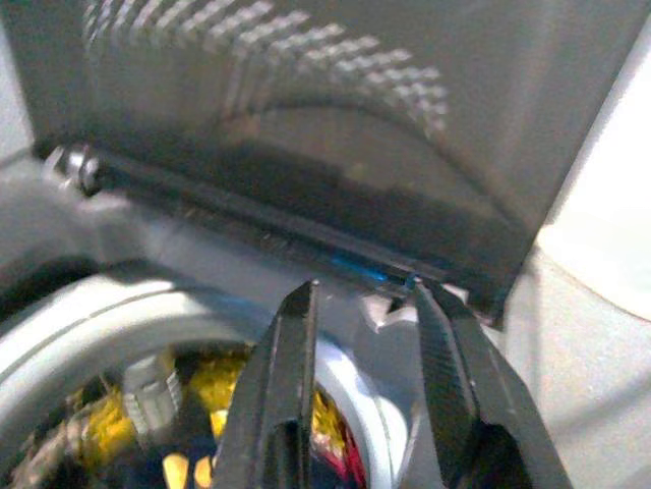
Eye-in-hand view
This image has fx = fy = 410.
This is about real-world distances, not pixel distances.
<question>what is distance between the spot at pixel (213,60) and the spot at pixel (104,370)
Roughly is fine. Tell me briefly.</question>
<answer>Estimated: 14 inches.</answer>
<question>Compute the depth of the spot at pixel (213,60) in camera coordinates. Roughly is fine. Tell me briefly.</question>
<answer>Depth: 11 inches.</answer>
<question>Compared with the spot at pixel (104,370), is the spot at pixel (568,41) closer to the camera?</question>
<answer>yes</answer>
